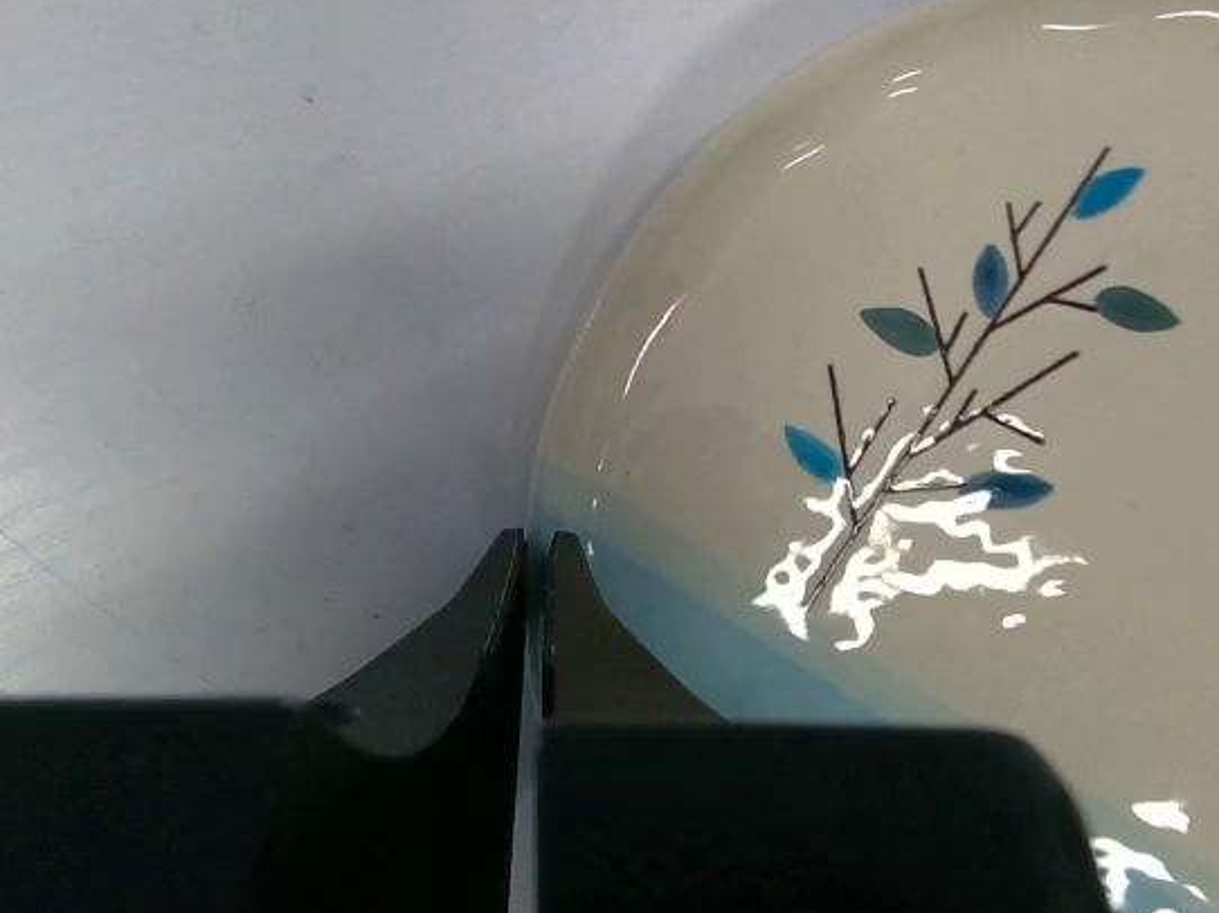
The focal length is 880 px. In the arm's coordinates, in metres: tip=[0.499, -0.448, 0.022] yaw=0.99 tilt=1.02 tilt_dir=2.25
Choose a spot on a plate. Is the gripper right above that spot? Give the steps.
Plate: pixel (936, 417)
Spot straight below the gripper: (537, 548)
Gap right in the picture ~ 0.058 m
Gap up in the picture ~ 0.023 m
Picture right, in the arm's axes = (cos(yaw), sin(yaw)) = (cos(0.99), sin(0.99)) = (0.549, 0.836)
Picture up, in the arm's axes = (-sin(yaw), cos(yaw)) = (-0.836, 0.549)
Move = gap right * picture right + gap up * picture up = 0.058 * (0.549, 0.836) + 0.023 * (-0.836, 0.549) = (0.013, 0.061) m
Goal = tip + move = (0.499, -0.448) + (0.013, 0.061) = (0.512, -0.387) m
Length of the move = sqrt(0.013**2 + 0.061**2) = 0.062 m
Lined up (within 0.02 m)? 0.062 >= 0.02, so no
